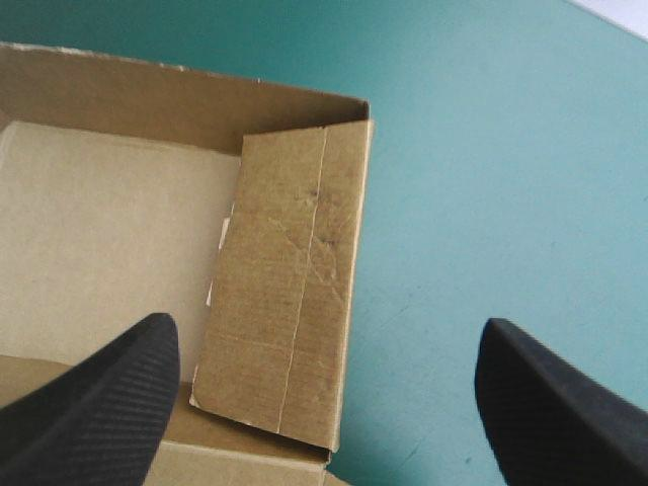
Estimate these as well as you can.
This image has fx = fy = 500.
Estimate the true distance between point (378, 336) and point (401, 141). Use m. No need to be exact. I'd say 0.15 metres.
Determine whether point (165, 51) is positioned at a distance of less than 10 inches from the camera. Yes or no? no
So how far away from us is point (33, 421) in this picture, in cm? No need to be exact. It's about 7 centimetres away.
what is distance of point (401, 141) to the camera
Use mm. About 399 millimetres from the camera.
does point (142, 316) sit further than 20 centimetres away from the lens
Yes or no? yes
